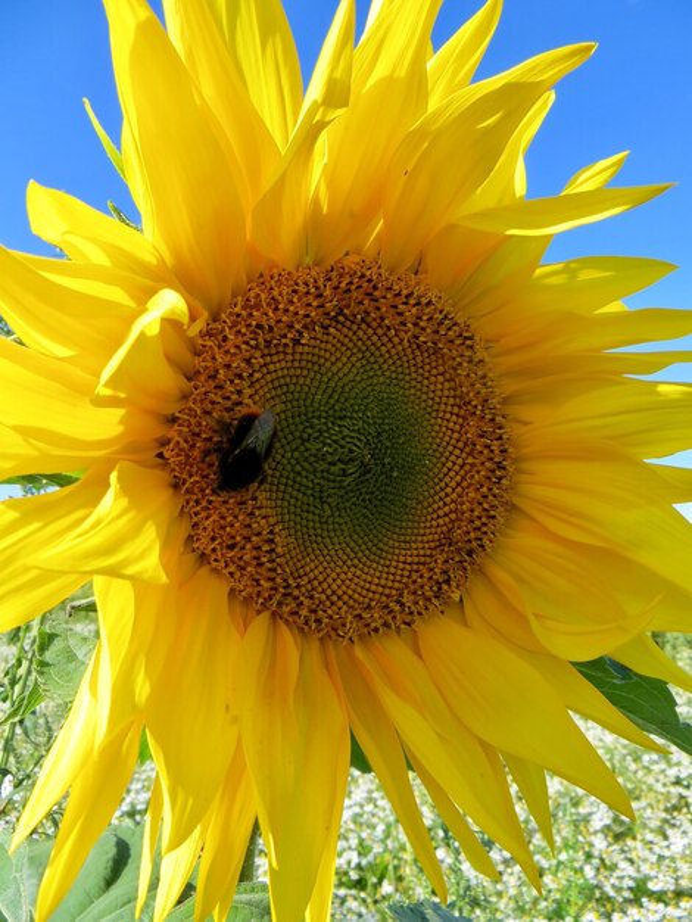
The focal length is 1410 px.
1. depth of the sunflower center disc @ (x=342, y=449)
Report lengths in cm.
36.9cm
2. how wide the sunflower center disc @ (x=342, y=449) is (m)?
0.090m
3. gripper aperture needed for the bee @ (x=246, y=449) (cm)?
1.0cm
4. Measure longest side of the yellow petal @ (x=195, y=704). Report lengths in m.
0.066m
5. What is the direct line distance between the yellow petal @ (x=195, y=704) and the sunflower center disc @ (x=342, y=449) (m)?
0.079m
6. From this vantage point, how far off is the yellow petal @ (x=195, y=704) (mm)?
332mm
